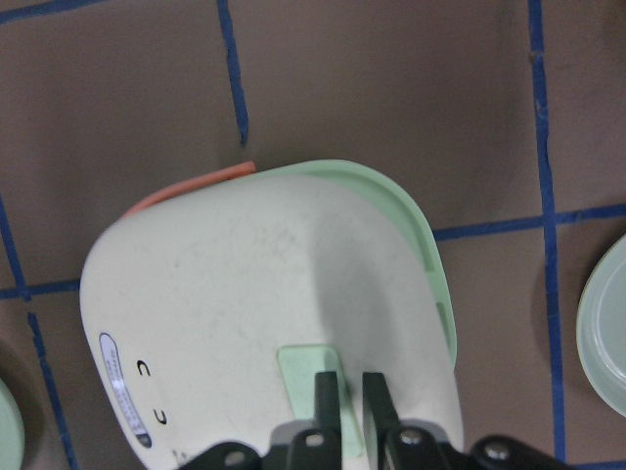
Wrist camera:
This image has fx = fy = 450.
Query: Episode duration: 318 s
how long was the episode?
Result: 318 seconds
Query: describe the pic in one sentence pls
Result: A black gripper is over a white rounded board-like item with a cute face, with green and reddish edges showing behind it, on a brownish surface marked with blue lines and with pale round items at the sides.
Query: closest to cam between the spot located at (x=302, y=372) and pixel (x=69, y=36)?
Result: spot located at (x=302, y=372)
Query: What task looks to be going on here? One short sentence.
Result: The gripper seems to be picking up or placing the white board-like item, though one frame can't confirm which.
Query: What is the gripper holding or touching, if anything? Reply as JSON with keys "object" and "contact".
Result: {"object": "white rounded board-like item with a simple face on it", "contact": "unclear, the fingers are over or at its lower edge"}
